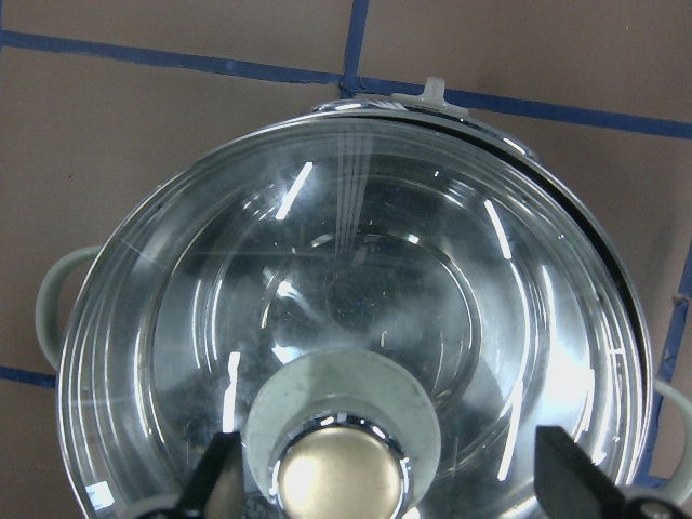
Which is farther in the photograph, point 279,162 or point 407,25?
point 407,25

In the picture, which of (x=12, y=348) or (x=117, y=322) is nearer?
(x=117, y=322)

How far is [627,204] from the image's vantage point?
1.066 ft

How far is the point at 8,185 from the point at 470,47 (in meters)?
0.330

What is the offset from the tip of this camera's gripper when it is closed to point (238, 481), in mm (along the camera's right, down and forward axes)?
(-43, 5, -19)

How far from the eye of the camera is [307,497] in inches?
6.07

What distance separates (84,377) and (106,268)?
0.160 ft

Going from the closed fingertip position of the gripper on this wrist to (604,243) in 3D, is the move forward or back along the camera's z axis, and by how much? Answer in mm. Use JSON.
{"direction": "forward", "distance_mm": 35}

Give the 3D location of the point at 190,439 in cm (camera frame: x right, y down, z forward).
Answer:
(-7.5, 8.6, 23.9)

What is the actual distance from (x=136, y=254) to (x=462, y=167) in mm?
141

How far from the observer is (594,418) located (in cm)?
21.8

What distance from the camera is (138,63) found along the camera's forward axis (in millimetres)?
334

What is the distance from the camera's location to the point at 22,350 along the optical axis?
1.214 feet

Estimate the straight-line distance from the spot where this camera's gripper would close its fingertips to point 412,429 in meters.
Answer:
0.017

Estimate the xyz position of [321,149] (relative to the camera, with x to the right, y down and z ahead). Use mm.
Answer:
(-11, -45, 206)

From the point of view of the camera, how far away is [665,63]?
0.311 metres

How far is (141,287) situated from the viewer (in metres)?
0.221

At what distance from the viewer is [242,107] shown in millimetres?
333

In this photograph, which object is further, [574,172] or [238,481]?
[574,172]

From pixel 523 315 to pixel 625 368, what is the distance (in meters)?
0.045

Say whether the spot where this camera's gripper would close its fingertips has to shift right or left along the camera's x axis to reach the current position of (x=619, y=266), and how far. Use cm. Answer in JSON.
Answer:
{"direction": "right", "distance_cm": 9.4}

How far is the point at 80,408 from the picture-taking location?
0.215 metres

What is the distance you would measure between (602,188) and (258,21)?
24.7 cm

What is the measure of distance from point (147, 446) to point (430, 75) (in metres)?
0.266

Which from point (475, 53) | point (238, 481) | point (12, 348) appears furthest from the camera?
point (12, 348)

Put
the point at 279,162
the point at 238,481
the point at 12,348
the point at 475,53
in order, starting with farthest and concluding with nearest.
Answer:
the point at 12,348
the point at 475,53
the point at 279,162
the point at 238,481

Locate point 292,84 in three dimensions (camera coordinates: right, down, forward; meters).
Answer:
(-0.036, -0.114, 0.329)
